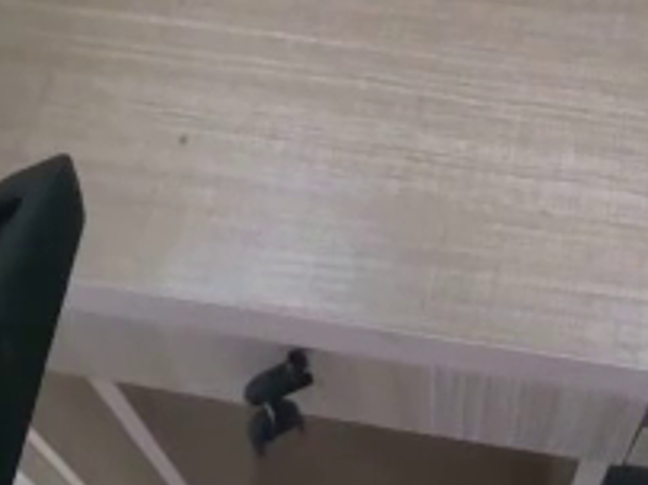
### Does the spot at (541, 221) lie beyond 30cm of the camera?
yes

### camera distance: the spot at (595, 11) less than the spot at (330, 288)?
no

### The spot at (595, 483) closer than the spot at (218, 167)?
no

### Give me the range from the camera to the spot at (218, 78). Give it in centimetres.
44.5cm

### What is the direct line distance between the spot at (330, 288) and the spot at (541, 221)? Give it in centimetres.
8.5cm

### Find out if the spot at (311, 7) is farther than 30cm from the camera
yes

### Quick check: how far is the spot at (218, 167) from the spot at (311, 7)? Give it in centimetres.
9.2cm

